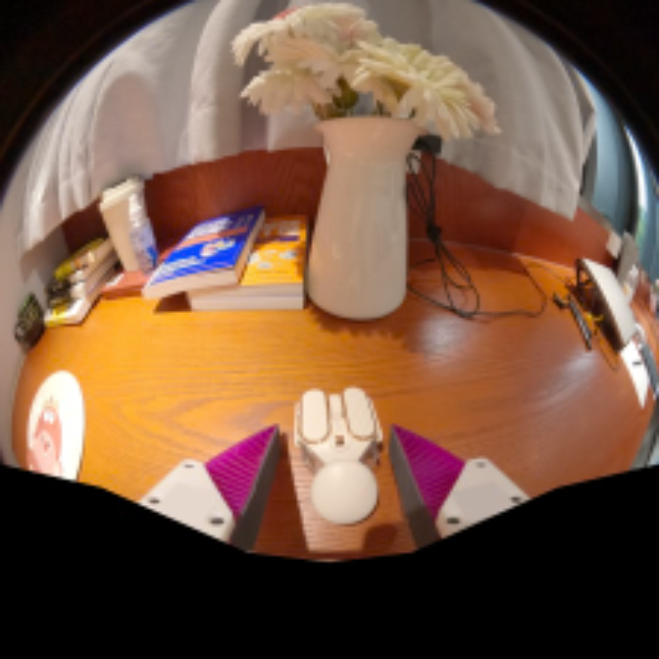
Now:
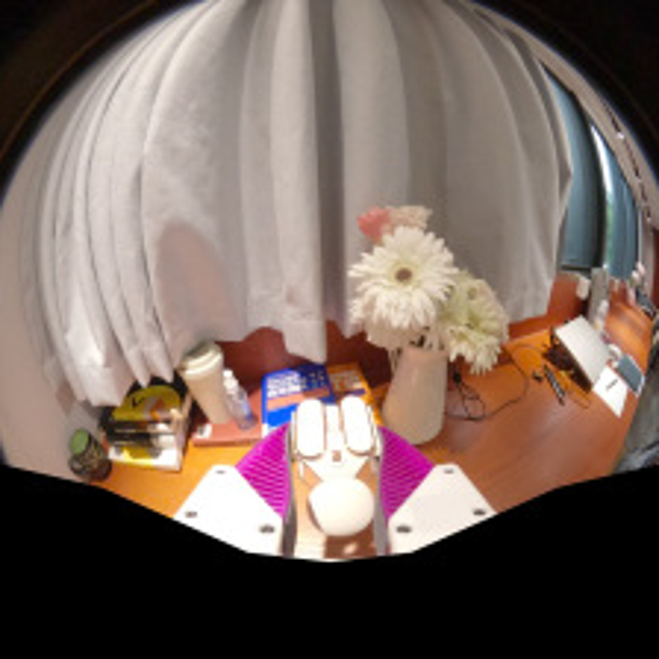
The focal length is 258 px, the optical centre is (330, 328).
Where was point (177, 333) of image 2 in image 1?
[101, 163]
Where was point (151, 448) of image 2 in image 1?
[69, 301]
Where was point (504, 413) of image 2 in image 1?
[509, 322]
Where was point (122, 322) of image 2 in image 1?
[62, 160]
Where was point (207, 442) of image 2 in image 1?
[113, 291]
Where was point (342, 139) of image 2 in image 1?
out of view
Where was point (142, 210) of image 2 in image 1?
out of view
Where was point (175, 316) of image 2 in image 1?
[102, 146]
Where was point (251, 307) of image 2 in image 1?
[183, 140]
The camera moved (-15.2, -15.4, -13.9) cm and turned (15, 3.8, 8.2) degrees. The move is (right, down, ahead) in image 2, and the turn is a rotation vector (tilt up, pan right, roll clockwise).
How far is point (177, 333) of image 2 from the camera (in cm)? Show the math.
Same point in image 1: (101, 163)
Lens distortion: too large to triangulate
Estimated depth ≈ 35.0 cm
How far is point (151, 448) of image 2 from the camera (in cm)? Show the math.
Same point in image 1: (69, 301)
Lens distortion: too large to triangulate
Estimated depth ≈ 38.2 cm
